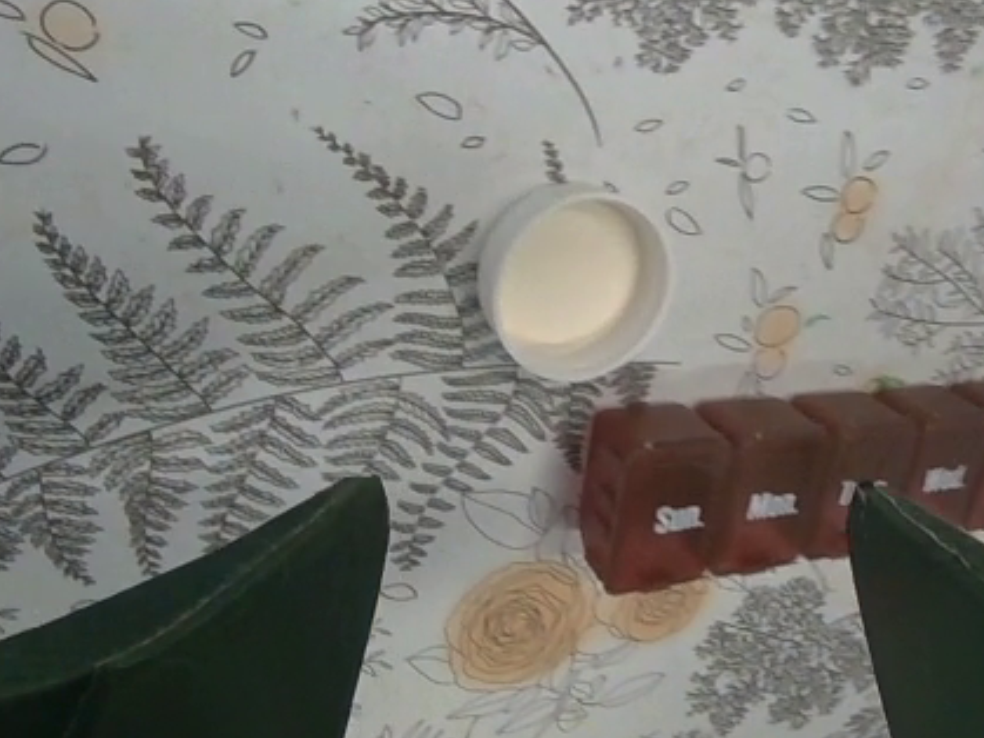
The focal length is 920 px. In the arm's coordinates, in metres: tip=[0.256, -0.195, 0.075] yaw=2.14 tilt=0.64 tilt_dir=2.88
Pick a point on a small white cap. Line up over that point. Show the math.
Small white cap: at (574, 266)
Going straight down, the gripper lands at: (486, 365)
Error right in the picture ≈ 0.019 m
Error up in the picture ≈ 0.020 m
Picture right, in the arm's axes = (cos(yaw), sin(yaw)) = (cos(2.14), sin(2.14)) = (-0.539, 0.842)
Picture up, in the arm's axes = (-sin(yaw), cos(yaw)) = (-0.842, -0.539)
Move = error right * picture right + error up * picture up = 0.019 * (-0.539, 0.842) + 0.020 * (-0.842, -0.539) = (-0.027, 0.005) m
New position = tip + move = (0.256, -0.195) + (-0.027, 0.005) = (0.229, -0.190) m
Length of the move = sqrt((-0.027)^2 + 0.005^2) = 0.027 m
Lined up already (within 0.02 m)? 0.027 >= 0.02, so no
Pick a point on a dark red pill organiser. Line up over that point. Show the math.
Dark red pill organiser: at (729, 487)
Going straight down, the gripper lands at: (486, 365)
Error right in the picture ≈ 0.047 m
Error up in the picture ≈ -0.032 m
Picture right, in the arm's axes = (cos(yaw), sin(yaw)) = (cos(2.14), sin(2.14)) = (-0.539, 0.842)
Picture up, in the arm's axes = (-sin(yaw), cos(yaw)) = (-0.842, -0.539)
Move = error right * picture right + error up * picture up = 0.047 * (-0.539, 0.842) + (-0.032) * (-0.842, -0.539) = (0.002, 0.057) m
New position = tip + move = (0.256, -0.195) + (0.002, 0.057) = (0.258, -0.138) m
Length of the move = sqrt(0.002^2 + 0.057^2) = 0.057 m
Lined up already (within 0.02 m)? 0.057 >= 0.02, so no
